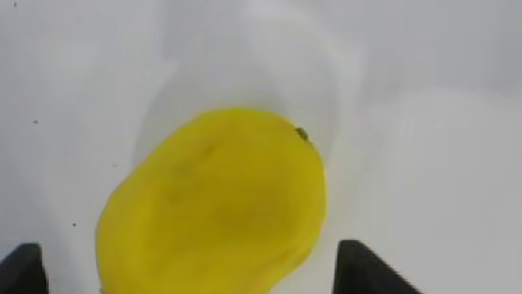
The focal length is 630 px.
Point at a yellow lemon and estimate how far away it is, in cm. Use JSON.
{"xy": [218, 215], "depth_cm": 15.0}
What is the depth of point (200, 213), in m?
0.151
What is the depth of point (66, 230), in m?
0.197
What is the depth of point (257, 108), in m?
0.181
